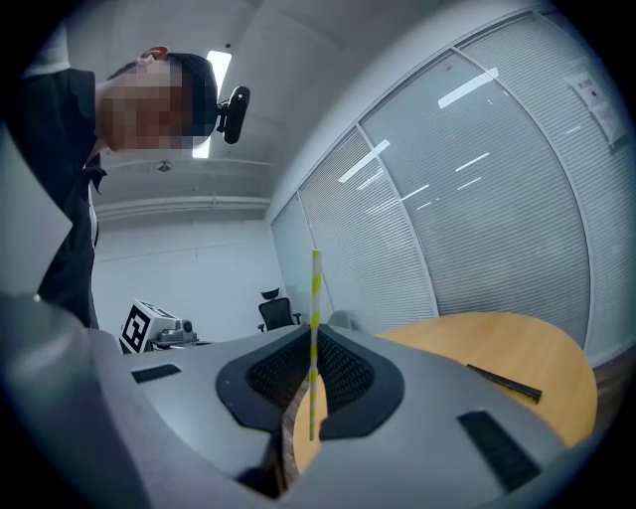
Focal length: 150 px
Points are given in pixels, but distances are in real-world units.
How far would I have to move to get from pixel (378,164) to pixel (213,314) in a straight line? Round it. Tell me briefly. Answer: 291 cm or so.
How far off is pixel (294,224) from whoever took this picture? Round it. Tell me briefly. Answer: Looks like 212 cm.
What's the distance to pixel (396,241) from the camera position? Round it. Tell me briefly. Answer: Roughly 106 cm from the viewpoint.
